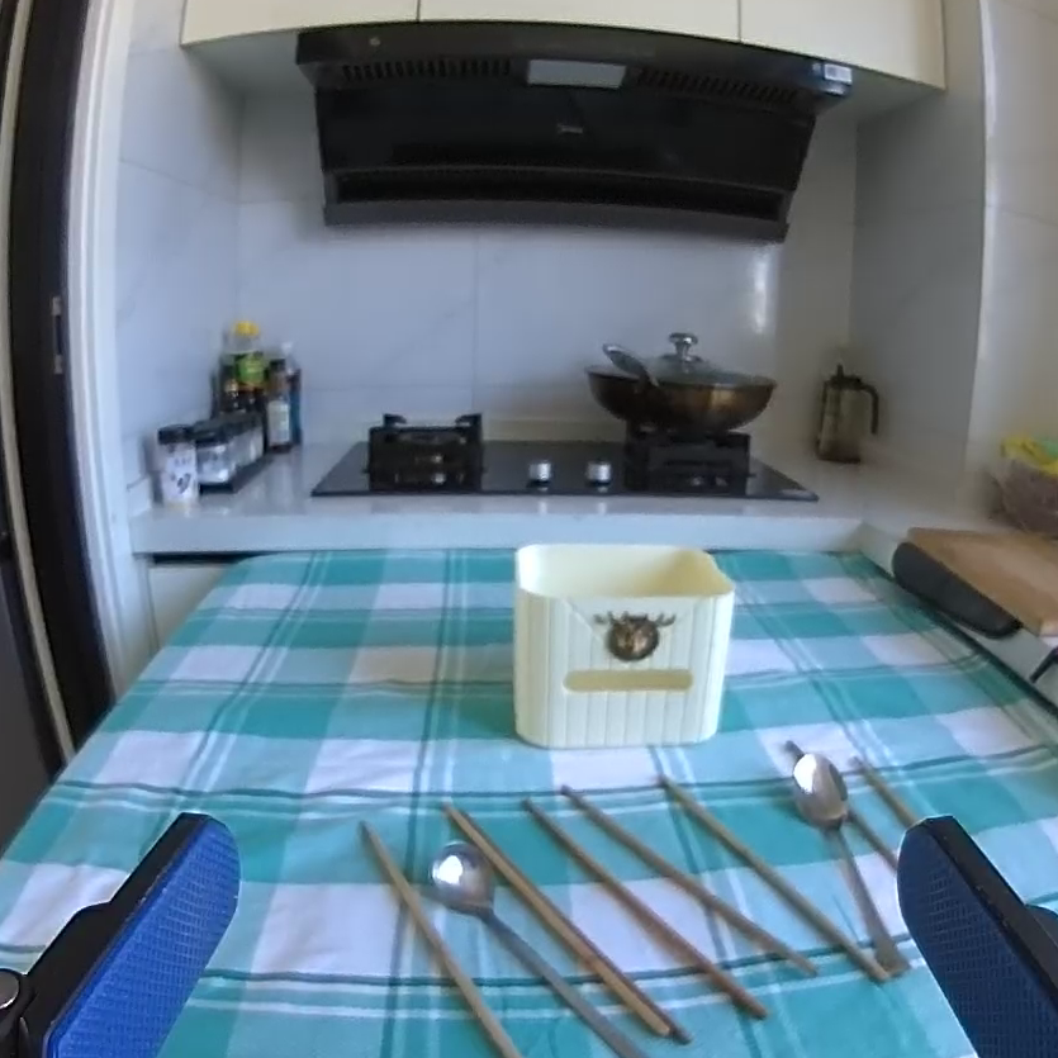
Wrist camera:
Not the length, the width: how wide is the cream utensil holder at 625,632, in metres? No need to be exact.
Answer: 0.16 metres
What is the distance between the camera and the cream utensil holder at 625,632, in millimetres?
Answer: 559 millimetres
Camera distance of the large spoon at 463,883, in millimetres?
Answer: 422 millimetres
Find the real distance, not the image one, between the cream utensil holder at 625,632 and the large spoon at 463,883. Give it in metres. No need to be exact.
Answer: 0.22 metres
